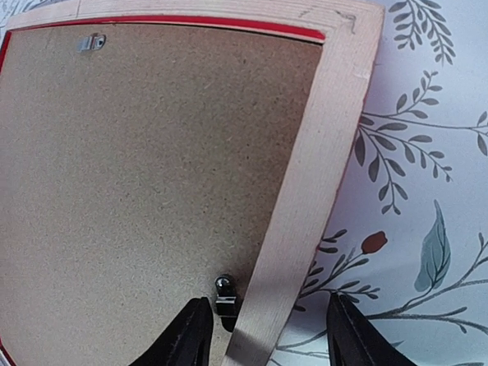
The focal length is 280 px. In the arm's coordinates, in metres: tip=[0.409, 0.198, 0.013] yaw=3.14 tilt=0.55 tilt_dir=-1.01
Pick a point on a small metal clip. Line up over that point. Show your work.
Small metal clip: at (227, 300)
Spot straight below the gripper: (268, 310)
Gap right in the picture ≈ -0.017 m
Gap up in the picture ≈ 0.001 m
Picture right, in the arm's axes = (cos(yaw), sin(yaw)) = (cos(3.14), sin(3.14)) = (-1.000, 0.002)
Picture up, in the arm's axes = (-sin(yaw), cos(yaw)) = (-0.002, -1.000)
Move = gap right · picture right + gap up · picture up = -0.017 · (-1.000, 0.002) + 0.001 · (-0.002, -1.000) = (0.017, -0.001) m
Target = tip + move = (0.409, 0.198) + (0.017, -0.001) = (0.426, 0.197) m
Distance to move = √(0.017² + (-0.001)²) = 0.017 m
Already lined up (within 0.02 m)? 0.017 < 0.02, so yes
